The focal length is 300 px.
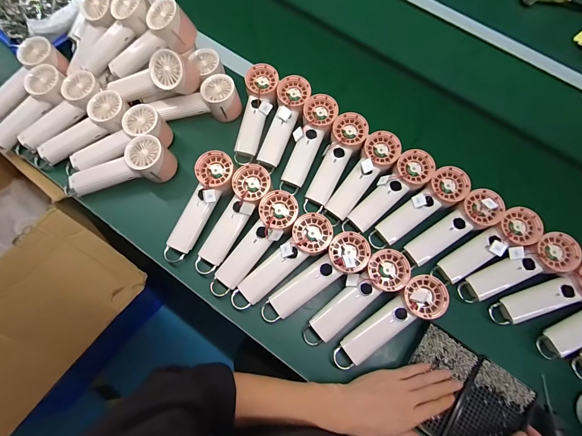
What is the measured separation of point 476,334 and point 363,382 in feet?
0.71

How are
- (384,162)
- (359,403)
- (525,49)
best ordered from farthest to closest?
1. (525,49)
2. (384,162)
3. (359,403)

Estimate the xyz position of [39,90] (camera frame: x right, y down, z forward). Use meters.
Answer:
(-0.461, -0.233, 0.544)

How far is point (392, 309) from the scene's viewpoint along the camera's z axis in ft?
1.49

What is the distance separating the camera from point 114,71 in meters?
0.56

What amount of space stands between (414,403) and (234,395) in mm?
246

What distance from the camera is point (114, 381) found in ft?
3.46

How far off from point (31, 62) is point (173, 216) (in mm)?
399

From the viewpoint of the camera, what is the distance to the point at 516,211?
19.69 inches

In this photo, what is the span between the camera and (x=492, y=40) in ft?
2.43

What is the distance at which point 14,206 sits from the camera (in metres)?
0.88

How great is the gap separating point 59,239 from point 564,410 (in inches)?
34.43

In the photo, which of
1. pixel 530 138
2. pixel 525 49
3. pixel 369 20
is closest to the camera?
pixel 530 138

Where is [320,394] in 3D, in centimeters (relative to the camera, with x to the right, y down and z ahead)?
(3.8, 23.3, 39.1)

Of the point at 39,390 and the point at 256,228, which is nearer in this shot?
the point at 256,228

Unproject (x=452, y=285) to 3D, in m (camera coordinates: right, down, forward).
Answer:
(0.269, 0.112, 0.492)

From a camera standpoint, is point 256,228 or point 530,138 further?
point 530,138

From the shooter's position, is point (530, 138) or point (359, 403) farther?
point (530, 138)

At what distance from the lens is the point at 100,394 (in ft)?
3.34

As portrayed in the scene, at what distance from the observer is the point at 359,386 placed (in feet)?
1.33

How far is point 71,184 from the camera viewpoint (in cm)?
50.9

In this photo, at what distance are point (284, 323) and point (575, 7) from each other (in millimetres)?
1099

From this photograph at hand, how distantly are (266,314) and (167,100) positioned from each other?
440 millimetres
